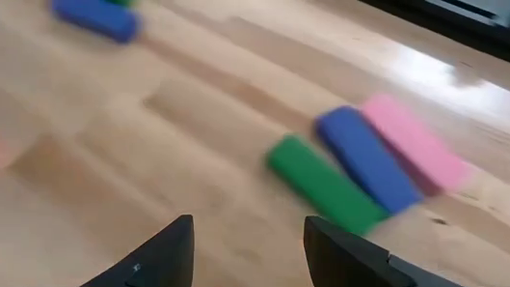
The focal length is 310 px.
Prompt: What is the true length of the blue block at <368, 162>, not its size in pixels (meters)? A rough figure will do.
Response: close to 0.07 meters

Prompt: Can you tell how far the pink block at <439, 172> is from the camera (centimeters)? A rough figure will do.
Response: Maybe 19 centimeters.

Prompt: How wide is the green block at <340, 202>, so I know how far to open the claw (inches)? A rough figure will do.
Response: I'd put it at 1 inch.

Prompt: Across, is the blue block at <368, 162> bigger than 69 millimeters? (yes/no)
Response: No.

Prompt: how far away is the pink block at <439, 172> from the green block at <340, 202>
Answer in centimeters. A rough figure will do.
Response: ~7 centimeters

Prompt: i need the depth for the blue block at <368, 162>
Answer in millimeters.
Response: I'd say 191 millimeters.

